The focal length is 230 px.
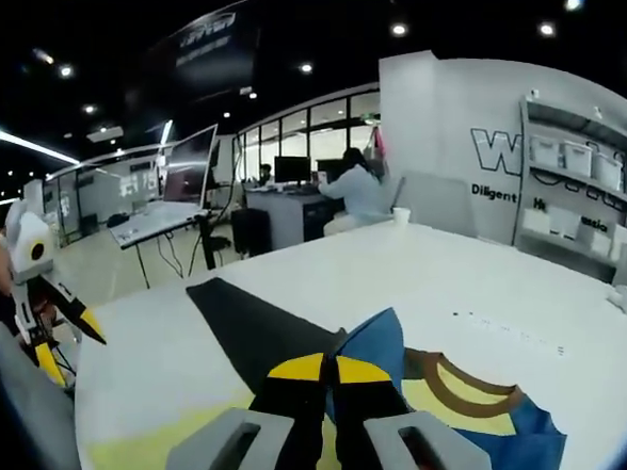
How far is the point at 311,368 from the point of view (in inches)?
3.42

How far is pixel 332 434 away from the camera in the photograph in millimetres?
144

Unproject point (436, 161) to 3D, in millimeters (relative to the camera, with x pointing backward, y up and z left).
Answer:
(-2094, 824, -1309)

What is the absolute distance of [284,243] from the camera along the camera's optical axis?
8.028 ft

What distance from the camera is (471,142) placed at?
1824 millimetres

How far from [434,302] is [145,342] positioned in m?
0.494

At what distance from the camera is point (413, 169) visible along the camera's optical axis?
7.457 ft

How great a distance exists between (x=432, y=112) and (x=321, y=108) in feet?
8.039

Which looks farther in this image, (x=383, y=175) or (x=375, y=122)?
(x=375, y=122)

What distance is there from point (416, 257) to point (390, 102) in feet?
7.954

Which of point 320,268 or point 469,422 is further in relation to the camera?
point 320,268

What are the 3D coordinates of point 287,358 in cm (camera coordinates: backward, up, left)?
(-24.7, -15.1, 3.4)

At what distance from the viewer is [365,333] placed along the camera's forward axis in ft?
0.460

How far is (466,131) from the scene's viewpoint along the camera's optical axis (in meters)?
1.830

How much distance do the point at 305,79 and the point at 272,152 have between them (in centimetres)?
217.0

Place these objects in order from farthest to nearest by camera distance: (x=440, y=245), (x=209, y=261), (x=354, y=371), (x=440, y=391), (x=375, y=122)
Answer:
(x=375, y=122)
(x=209, y=261)
(x=440, y=245)
(x=440, y=391)
(x=354, y=371)

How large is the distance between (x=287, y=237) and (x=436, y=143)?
1.925 meters

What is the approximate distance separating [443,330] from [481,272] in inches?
11.95

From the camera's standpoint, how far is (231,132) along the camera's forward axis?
5714 mm

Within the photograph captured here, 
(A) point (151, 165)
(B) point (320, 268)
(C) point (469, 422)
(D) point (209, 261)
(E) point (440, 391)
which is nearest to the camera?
(C) point (469, 422)

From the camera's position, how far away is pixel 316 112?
3.980m

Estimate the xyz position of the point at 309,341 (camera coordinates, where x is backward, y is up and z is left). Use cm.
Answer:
(-27.6, -14.1, 0.6)

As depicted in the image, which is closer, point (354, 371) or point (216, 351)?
point (354, 371)
